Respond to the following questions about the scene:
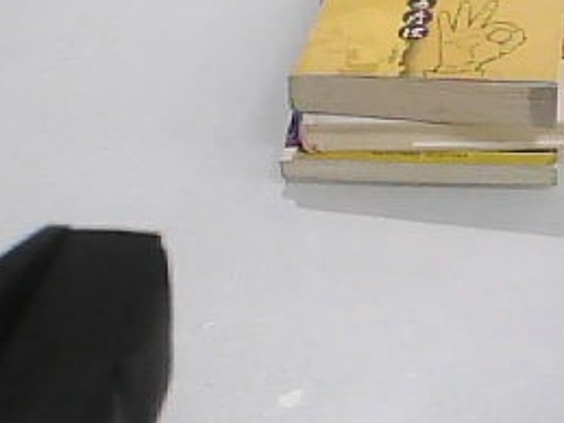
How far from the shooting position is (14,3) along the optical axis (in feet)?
2.572

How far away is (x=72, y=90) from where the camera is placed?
692 mm

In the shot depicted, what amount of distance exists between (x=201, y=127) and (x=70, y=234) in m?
0.537

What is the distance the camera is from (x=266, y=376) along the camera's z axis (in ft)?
1.644

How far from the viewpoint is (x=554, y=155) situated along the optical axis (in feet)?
1.876

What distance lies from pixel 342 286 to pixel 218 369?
7.3 cm

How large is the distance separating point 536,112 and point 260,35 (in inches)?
9.38

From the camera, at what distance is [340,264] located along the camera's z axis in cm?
55.0

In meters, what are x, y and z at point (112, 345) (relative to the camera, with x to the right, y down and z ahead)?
(-0.014, 0.011, 0.098)

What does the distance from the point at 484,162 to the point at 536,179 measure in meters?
0.030

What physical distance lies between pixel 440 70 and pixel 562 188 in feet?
0.312

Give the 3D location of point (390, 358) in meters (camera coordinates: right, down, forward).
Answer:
(0.050, 0.067, 0.500)

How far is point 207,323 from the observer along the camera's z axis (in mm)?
529

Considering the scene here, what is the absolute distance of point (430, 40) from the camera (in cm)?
57.9

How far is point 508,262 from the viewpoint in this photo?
536 millimetres

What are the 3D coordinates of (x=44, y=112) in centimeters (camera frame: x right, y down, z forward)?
(-14.4, -6.2, 67.6)

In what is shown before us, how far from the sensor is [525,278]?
527mm
